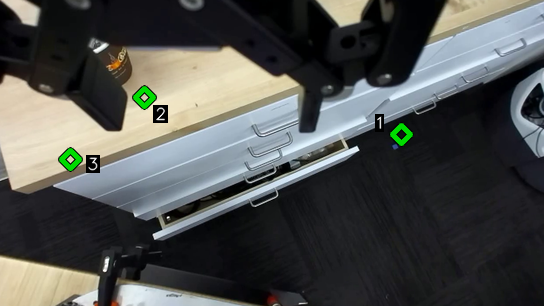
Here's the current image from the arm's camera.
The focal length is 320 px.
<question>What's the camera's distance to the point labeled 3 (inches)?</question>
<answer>Seen from the camera, the point labeled 3 lies at a depth of 17.5 in.</answer>
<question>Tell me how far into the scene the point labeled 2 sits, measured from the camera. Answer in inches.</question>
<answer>The z-distance from the camera to the point labeled 2 is 19.0 in.</answer>
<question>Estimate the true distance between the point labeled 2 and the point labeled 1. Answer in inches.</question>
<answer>The point labeled 2 and the point labeled 1 sit about 51.2 in from each other.</answer>
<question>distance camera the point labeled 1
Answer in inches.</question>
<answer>Measured from the camera, the point labeled 1 is 59.5 in away.</answer>
